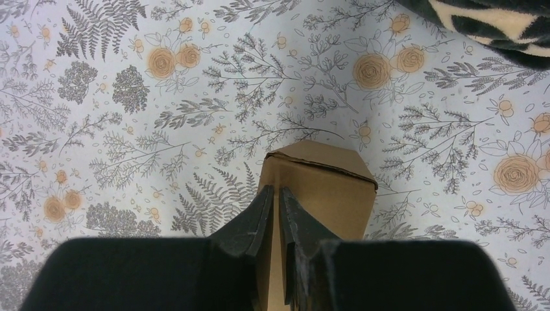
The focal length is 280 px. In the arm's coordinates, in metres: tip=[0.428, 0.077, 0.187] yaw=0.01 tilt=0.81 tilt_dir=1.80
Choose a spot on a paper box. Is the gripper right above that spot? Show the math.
Paper box: pixel (327, 194)
Where the gripper would land: (277, 191)
Offset right in the picture ≈ 0.027 m
Offset up in the picture ≈ -0.002 m
Picture right, in the arm's axes = (cos(yaw), sin(yaw)) = (cos(0.01), sin(0.01)) = (1.000, 0.010)
Picture up, in the arm's axes = (-sin(yaw), cos(yaw)) = (-0.010, 1.000)
Move = offset right × picture right + offset up × picture up = 0.027 × (1.000, 0.010) + (-0.002) × (-0.010, 1.000) = (0.027, -0.002) m
New position = tip + move = (0.428, 0.077) + (0.027, -0.002) = (0.455, 0.075) m
Length of the move = √(0.027² + (-0.002)²) = 0.027 m
Lined up (within 0.02 m)? 0.027 ≥ 0.02, so no
